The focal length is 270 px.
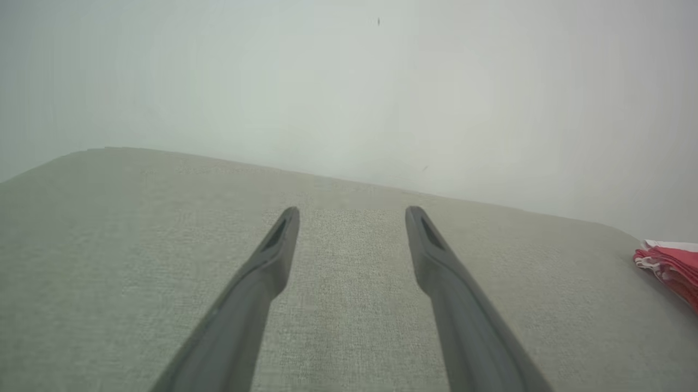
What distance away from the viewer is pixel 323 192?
1.212ft

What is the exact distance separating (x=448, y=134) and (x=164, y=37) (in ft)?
1.894

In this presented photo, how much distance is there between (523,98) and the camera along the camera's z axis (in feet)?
1.804

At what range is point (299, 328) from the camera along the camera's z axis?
0.627ft

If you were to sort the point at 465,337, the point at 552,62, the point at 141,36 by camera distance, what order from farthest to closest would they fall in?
the point at 552,62 > the point at 141,36 > the point at 465,337

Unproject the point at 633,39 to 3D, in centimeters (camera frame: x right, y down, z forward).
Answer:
(59.3, -35.3, 50.4)

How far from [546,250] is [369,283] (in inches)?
11.37

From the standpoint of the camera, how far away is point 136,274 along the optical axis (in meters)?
0.200

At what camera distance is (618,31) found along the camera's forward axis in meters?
0.496

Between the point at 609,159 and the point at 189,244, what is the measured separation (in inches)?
35.86

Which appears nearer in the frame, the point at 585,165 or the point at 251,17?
the point at 251,17

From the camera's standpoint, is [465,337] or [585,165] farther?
[585,165]

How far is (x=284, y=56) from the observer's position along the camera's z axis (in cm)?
48.3

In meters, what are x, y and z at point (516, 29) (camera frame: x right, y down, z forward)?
(0.318, -0.342, 0.486)

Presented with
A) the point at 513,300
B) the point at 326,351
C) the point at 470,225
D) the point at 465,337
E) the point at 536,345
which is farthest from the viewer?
the point at 470,225

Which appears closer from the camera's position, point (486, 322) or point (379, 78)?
point (486, 322)

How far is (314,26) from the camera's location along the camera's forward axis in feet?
1.522

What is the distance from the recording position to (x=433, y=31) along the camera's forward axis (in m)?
0.480

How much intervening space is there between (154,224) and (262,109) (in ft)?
1.144

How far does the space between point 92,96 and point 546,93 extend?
0.919 meters

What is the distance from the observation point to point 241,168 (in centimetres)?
39.1

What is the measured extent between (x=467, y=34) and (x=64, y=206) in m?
0.649

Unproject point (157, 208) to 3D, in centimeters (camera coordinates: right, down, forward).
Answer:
(-20.1, 0.0, 26.9)
